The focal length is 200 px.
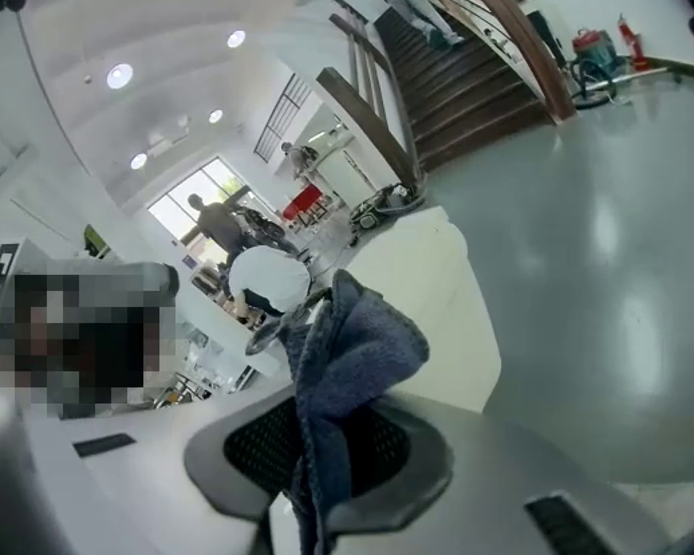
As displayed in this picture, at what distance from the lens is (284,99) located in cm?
499.4

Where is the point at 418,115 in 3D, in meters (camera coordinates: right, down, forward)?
(0.789, -1.710, 1.787)

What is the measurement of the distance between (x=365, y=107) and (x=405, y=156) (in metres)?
0.556

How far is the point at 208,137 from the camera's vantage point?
5.288 m

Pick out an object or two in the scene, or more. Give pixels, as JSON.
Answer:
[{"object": "blue-grey cloth", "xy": [353, 349]}]

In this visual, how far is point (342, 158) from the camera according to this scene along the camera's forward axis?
180.0 centimetres

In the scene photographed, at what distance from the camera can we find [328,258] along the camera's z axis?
1936mm

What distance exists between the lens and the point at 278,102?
16.804ft

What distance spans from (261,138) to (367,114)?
7118mm

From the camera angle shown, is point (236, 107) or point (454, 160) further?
point (236, 107)

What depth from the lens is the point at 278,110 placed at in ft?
17.538

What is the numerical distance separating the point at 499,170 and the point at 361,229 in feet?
3.827

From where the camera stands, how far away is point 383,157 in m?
1.690

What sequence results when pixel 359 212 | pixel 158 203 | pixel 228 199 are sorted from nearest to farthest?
1. pixel 359 212
2. pixel 158 203
3. pixel 228 199

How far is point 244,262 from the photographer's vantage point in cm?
131.9

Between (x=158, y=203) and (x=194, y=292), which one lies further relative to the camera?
(x=158, y=203)

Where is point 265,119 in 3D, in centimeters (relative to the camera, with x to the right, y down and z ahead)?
(-272.7, -556.9, 573.3)

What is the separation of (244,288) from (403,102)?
2666mm
